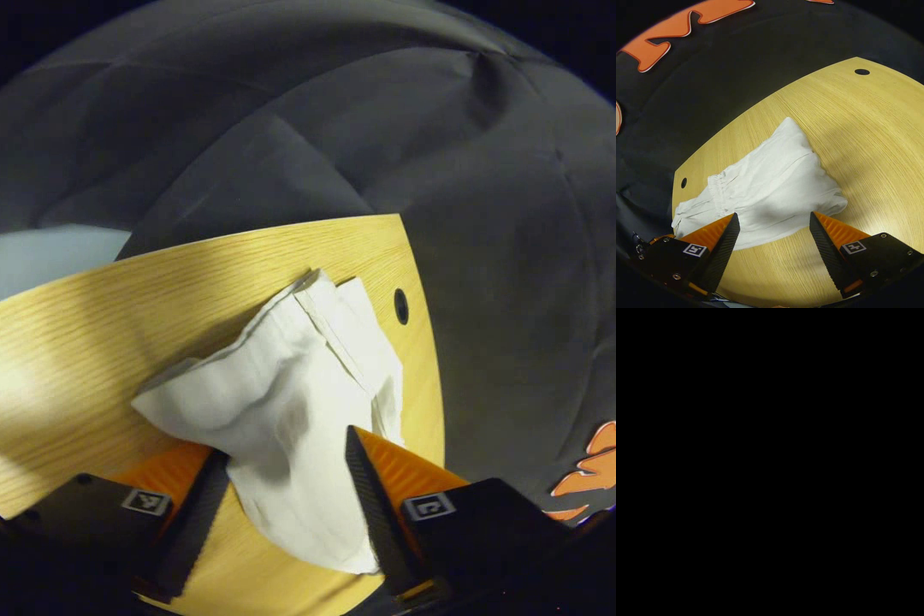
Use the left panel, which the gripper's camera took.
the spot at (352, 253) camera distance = 30.1 cm.
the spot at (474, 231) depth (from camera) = 33.6 cm.
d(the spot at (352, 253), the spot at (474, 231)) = 20.7 cm.
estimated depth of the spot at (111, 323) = 11.6 cm.
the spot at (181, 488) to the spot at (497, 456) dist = 71.6 cm.
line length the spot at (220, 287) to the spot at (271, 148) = 31.2 cm.
